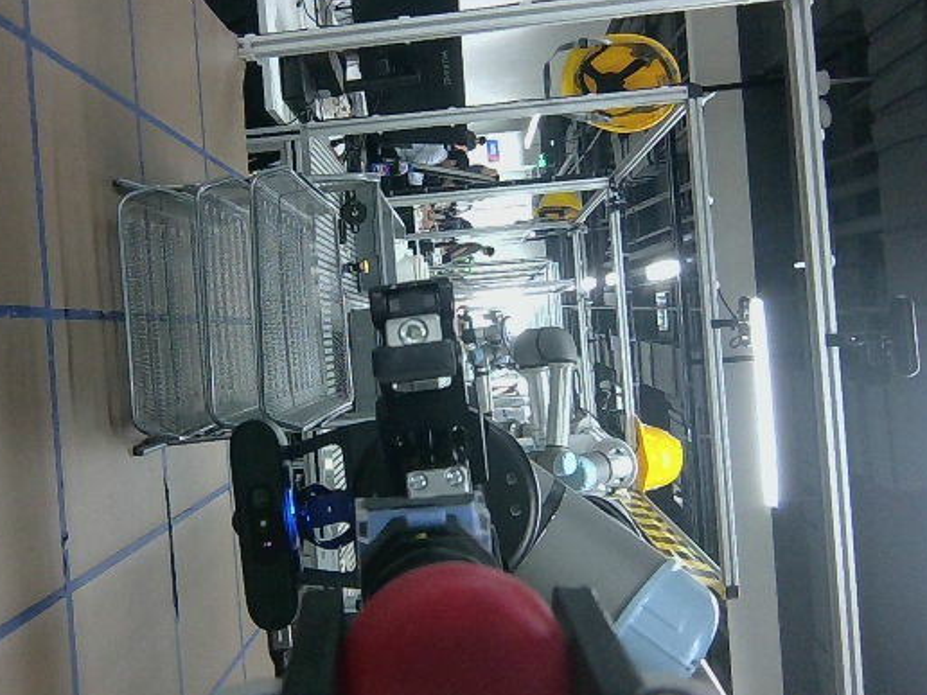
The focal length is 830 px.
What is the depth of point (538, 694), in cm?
11.8
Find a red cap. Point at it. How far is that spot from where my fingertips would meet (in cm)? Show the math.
Where the fingertips would meet: at (445, 636), depth ≈ 16.0 cm
Red cap: at (453, 679), depth ≈ 11.8 cm
Forward = object depth − fingertip depth = 11.8 − 16.0 = -4.2 cm
Right of the fingertips ≈ -0.2 cm
Down from the fingertips ≈ -0.9 cm
Straight-line distance = √(forward² + right² + down²) = √((-4.2)² + (-0.2)² + (-0.9)²) = 4.3 cm
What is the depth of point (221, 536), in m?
1.146
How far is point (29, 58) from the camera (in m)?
0.723
